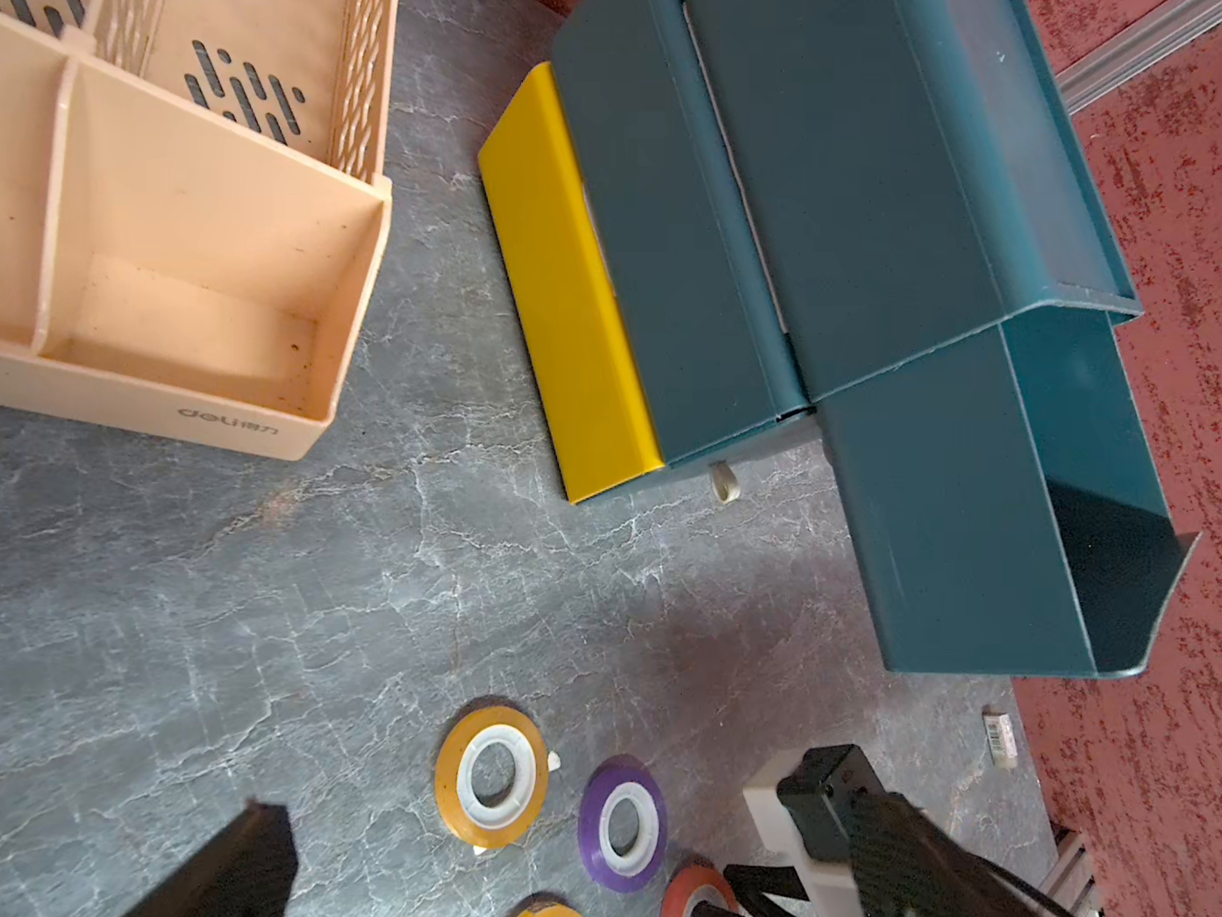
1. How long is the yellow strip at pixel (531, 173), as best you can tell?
About 195 mm
